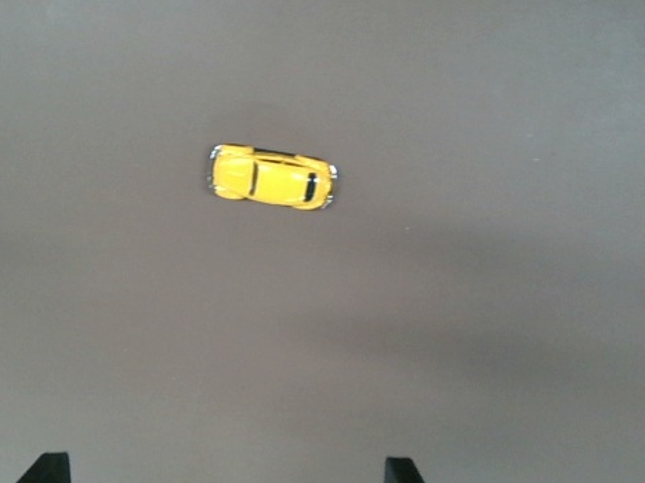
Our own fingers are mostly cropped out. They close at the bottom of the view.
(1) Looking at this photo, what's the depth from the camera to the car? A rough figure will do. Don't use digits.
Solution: Eighteen inches.
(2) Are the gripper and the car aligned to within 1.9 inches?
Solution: No.
